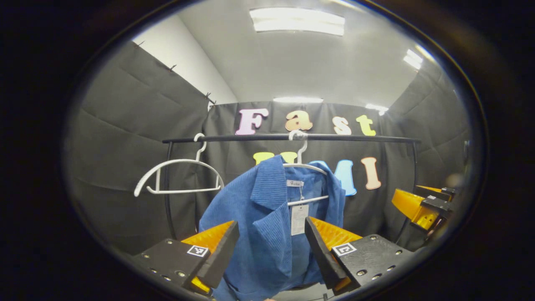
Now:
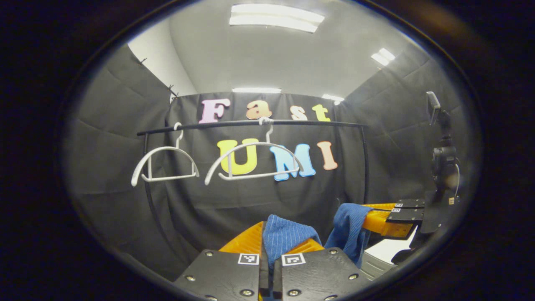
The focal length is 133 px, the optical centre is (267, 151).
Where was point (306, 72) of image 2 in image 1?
[346, 79]
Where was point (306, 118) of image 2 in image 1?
[349, 130]
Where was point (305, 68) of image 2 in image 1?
[344, 75]
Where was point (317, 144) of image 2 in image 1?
[361, 160]
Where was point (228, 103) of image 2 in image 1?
[266, 113]
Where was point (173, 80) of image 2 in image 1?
[211, 88]
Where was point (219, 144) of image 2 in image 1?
[255, 155]
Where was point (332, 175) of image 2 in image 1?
[374, 196]
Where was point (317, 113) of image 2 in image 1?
[362, 124]
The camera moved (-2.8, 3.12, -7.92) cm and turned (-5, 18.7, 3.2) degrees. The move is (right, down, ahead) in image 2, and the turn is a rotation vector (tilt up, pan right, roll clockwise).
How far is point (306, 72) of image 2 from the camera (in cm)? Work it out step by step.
In image 1: (346, 79)
Lens distortion: too large to triangulate
Depth ≈ 204.3 cm
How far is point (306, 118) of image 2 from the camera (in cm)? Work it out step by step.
In image 1: (349, 130)
Lens distortion: too large to triangulate
Depth ≈ 123.4 cm
